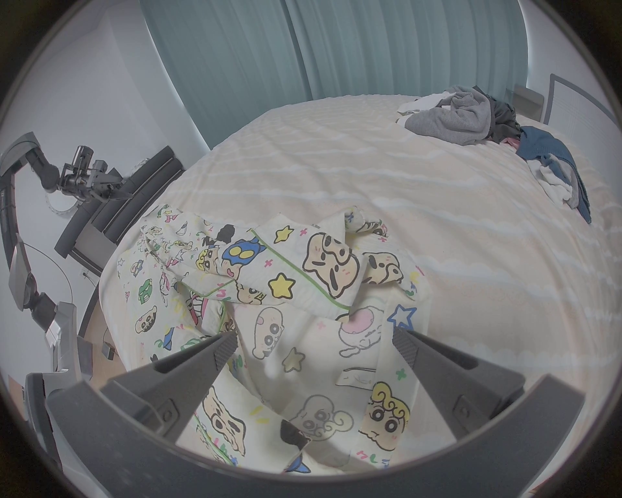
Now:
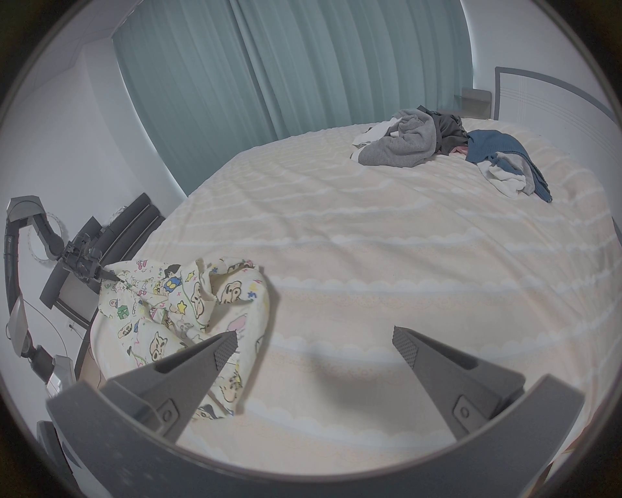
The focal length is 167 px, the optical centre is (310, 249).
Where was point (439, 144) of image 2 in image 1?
[491, 130]
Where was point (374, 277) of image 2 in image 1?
[420, 249]
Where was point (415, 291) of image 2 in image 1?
[464, 274]
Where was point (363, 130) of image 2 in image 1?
[409, 101]
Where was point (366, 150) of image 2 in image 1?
[414, 117]
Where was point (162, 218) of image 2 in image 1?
[184, 170]
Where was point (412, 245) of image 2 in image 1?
[463, 223]
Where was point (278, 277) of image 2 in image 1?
hidden
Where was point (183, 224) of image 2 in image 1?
[205, 173]
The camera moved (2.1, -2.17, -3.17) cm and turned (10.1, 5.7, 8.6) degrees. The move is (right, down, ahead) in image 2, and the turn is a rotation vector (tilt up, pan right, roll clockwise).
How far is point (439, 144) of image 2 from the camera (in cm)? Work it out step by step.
In image 1: (491, 130)
Lens distortion: too large to triangulate
Depth by eye ≈ 36.3 cm
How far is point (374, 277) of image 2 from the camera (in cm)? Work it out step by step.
In image 1: (420, 249)
Lens distortion: too large to triangulate
Depth by eye ≈ 19.6 cm
